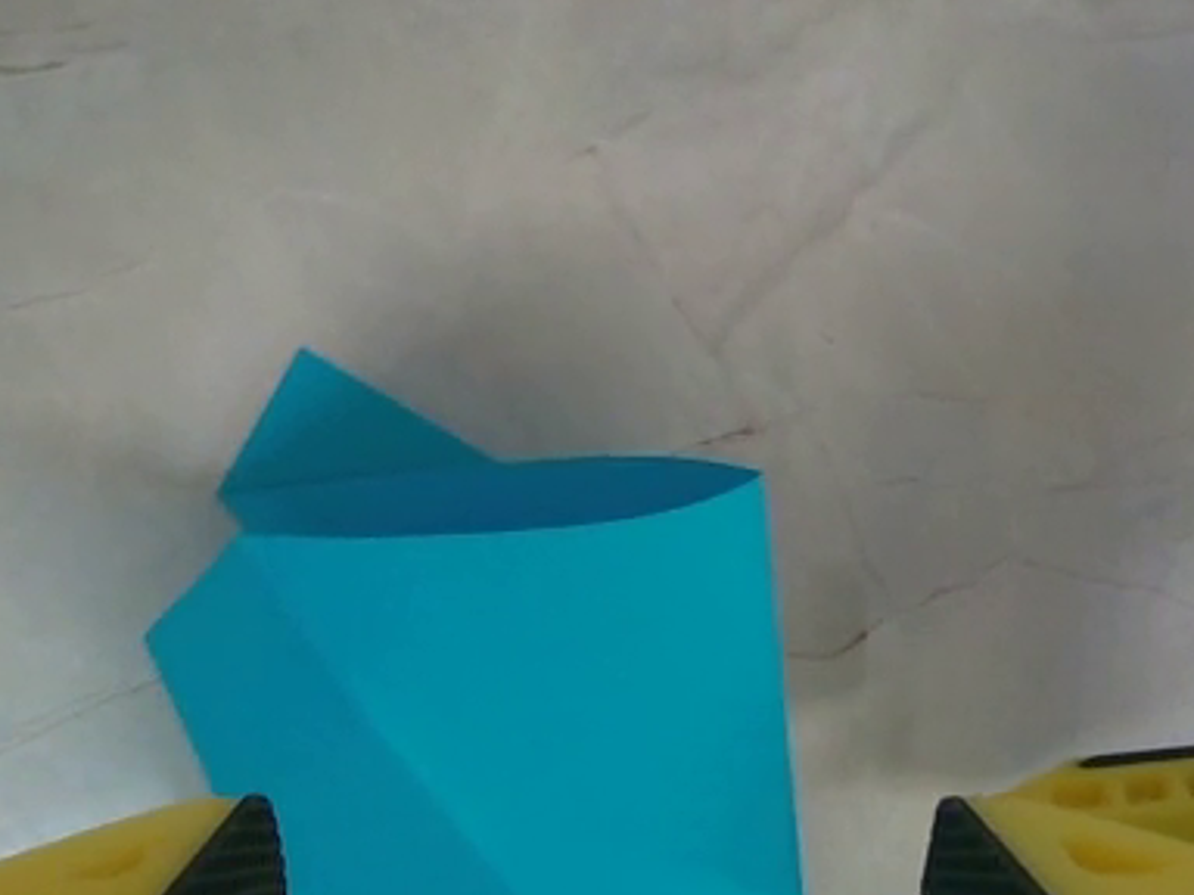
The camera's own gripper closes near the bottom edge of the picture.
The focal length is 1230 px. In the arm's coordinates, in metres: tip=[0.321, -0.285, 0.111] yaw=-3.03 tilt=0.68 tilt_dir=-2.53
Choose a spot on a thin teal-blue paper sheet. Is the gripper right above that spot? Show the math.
Thin teal-blue paper sheet: pixel (495, 675)
Where the gripper would land: (255, 614)
Offset right in the picture ≈ 0.027 m
Offset up in the picture ≈ -0.011 m
Picture right, in the arm's axes = (cos(yaw), sin(yaw)) = (cos(-3.03), sin(-3.03)) = (-0.994, -0.111)
Picture up, in the arm's axes = (-sin(yaw), cos(yaw)) = (0.111, -0.994)
Move = offset right × picture right + offset up × picture up = 0.027 × (-0.994, -0.111) + (-0.011) × (0.111, -0.994) = (-0.028, 0.008) m
Target = tip + move = (0.321, -0.285) + (-0.028, 0.008) = (0.293, -0.277) m
Length of the move = √((-0.028)² + 0.008²) = 0.029 m
Lined up (within 0.02 m)? 0.029 ≥ 0.02, so no
